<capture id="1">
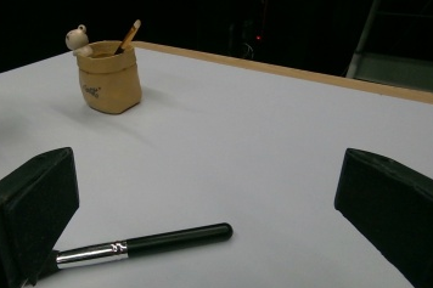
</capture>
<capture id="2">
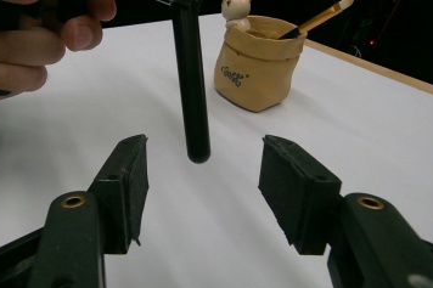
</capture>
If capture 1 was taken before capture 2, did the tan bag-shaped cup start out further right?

no

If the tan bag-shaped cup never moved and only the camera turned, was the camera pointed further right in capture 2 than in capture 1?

no

